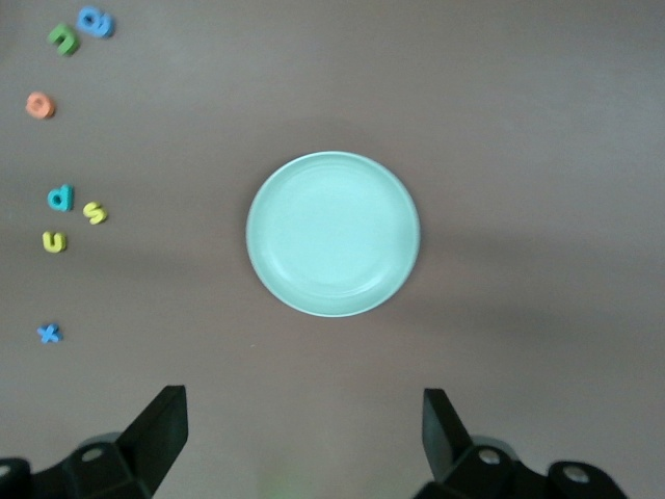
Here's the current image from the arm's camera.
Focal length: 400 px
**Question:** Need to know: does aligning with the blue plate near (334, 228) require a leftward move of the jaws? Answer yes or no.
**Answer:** no

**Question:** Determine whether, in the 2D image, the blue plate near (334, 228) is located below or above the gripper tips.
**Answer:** above

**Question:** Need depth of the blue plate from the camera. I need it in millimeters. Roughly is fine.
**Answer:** 485

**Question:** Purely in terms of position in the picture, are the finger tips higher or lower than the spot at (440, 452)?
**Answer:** higher

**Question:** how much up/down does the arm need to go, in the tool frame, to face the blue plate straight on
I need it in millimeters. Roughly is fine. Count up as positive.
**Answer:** +50

